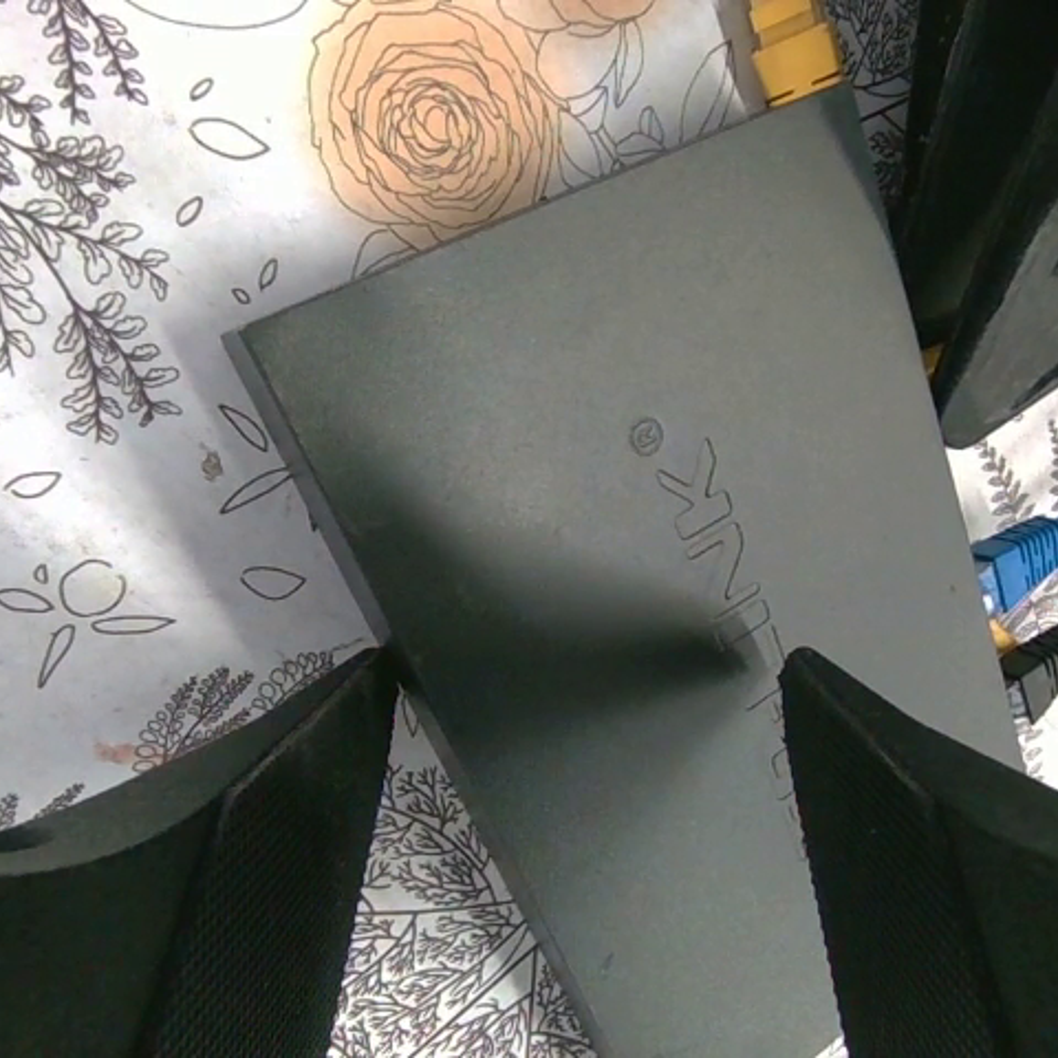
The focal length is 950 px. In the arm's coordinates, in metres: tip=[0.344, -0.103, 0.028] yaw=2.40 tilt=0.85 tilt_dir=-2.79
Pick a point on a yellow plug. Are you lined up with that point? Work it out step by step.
Yellow plug: pixel (796, 45)
Going straight down, the gripper lands at: (590, 658)
Gap right in the image ≈ 0.039 m
Gap up in the image ≈ 0.098 m
Image right, in the arm's axes = (cos(yaw), sin(yaw)) = (cos(2.40), sin(2.40)) = (-0.737, 0.675)
Image up, in the arm's axes = (-sin(yaw), cos(yaw)) = (-0.675, -0.737)
Move = gap right · image right + gap up · image up = 0.039 · (-0.737, 0.675) + 0.098 · (-0.675, -0.737) = (-0.095, -0.046) m
New position = tip + move = (0.344, -0.103) + (-0.095, -0.046) = (0.249, -0.149) m
Length of the move = √((-0.095)² + (-0.046)²) = 0.106 m
Lined up (within 0.02 m)? 0.106 ≥ 0.02, so no
